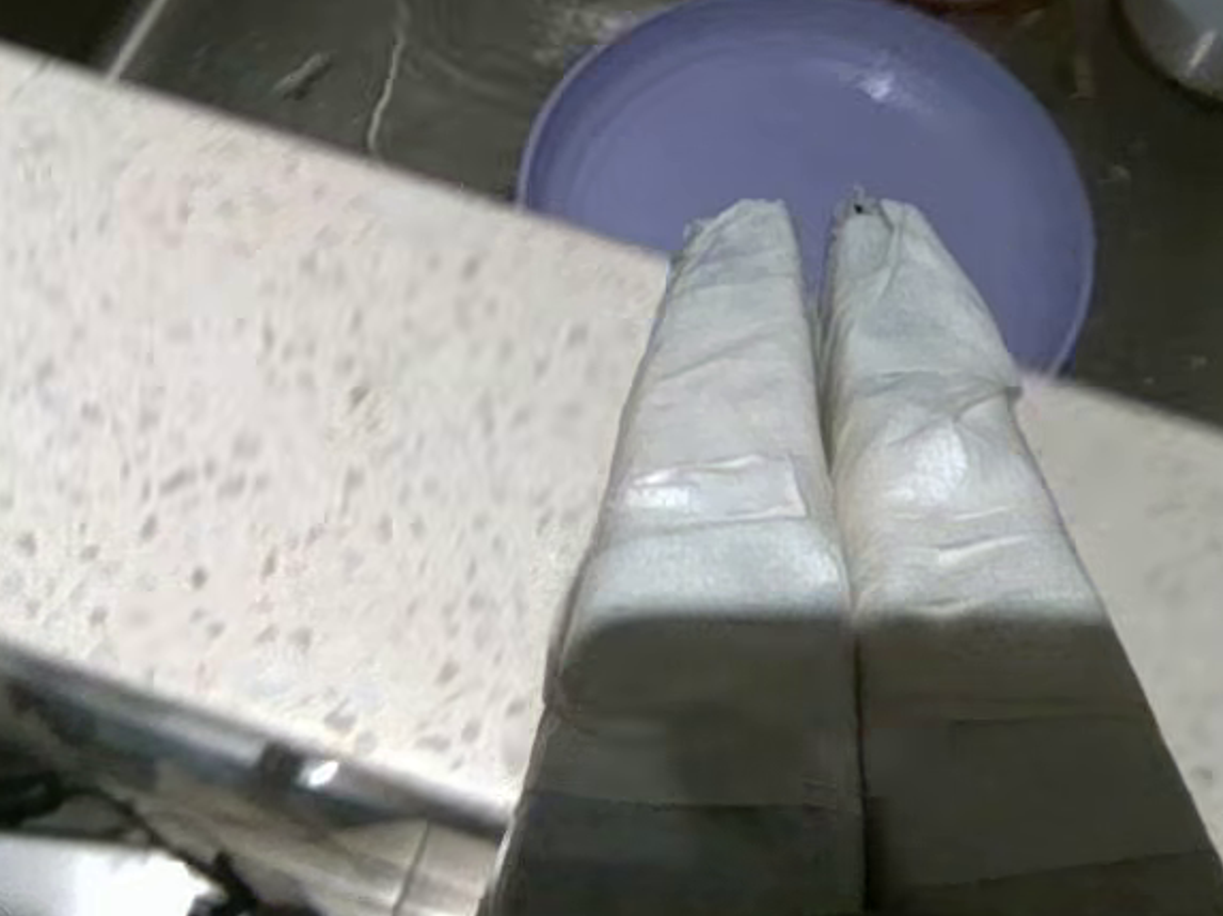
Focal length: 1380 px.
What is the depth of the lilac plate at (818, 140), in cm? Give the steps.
Physical size ≈ 19.5 cm
Endpoints: (577, 64), (1092, 226)
Size in the image = sqrt((1092 - 577)^2 + (226 - 64)^2) = 540 px
Distance from the camera = focal length * physical size / size in the image = 1380 * 19.5 / 540 = 49.8 cm
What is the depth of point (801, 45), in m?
0.525
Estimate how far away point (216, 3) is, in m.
0.544
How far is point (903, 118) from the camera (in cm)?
51.8
